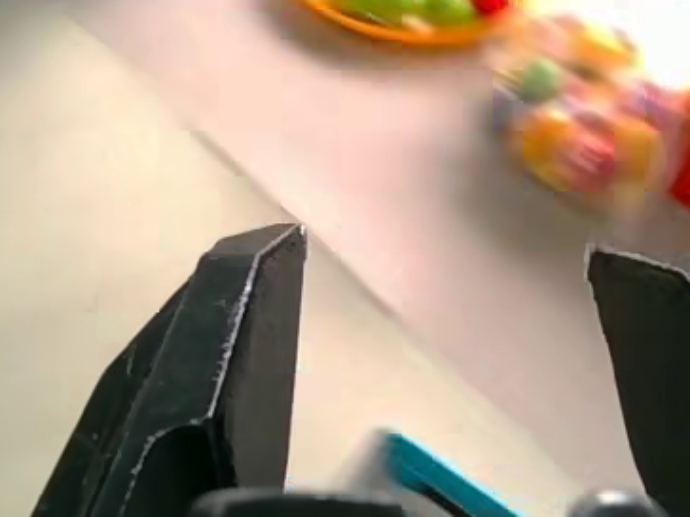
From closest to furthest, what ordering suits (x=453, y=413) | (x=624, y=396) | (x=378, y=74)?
1. (x=624, y=396)
2. (x=453, y=413)
3. (x=378, y=74)

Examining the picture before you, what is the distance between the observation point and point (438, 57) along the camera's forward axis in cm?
49.3

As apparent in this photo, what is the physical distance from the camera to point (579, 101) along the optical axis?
15.79 inches

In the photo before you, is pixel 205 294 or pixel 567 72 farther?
pixel 567 72

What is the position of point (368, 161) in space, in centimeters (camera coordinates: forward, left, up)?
(43.3, -1.4, 5.6)

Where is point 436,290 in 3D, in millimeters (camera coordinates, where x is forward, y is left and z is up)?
(381, -47, -16)

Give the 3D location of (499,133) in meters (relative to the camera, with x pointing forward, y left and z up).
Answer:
(0.448, -0.094, 0.076)

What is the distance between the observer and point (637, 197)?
420 millimetres

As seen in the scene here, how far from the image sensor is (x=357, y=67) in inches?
19.03

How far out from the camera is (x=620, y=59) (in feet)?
1.38

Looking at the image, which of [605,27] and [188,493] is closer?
[188,493]

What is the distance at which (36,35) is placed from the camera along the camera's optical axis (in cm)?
48.5

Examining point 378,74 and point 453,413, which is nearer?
point 453,413

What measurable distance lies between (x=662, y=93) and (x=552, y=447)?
0.22m

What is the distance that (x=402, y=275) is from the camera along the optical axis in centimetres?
38.7

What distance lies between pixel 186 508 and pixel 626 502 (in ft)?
0.12

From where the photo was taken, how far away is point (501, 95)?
431 mm

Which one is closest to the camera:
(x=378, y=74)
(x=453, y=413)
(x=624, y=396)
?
(x=624, y=396)

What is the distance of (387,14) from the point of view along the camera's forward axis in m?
0.50

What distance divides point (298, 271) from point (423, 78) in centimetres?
40.2

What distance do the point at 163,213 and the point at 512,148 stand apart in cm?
20.3

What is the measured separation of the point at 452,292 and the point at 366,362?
6.0 cm

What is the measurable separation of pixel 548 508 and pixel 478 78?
279 millimetres
